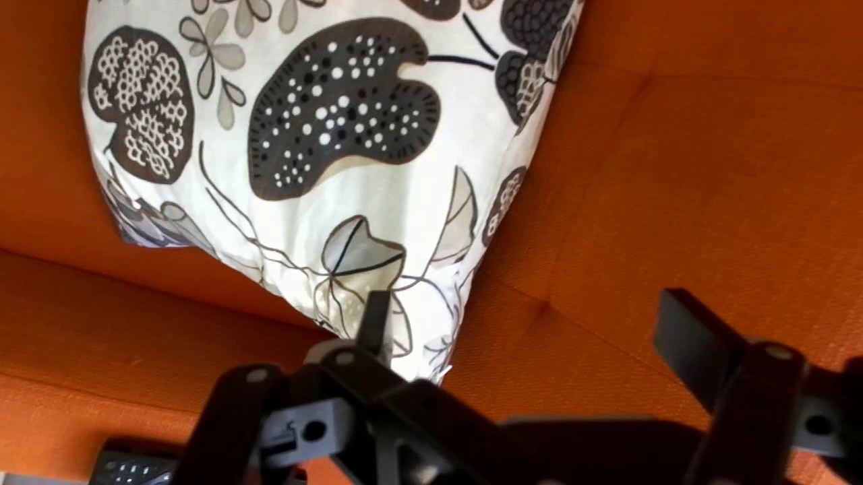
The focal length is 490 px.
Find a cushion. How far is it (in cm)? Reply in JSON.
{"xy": [313, 128], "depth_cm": 34.9}
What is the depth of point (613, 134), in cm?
36.0
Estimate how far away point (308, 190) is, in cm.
36.6
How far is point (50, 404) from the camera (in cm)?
37.2
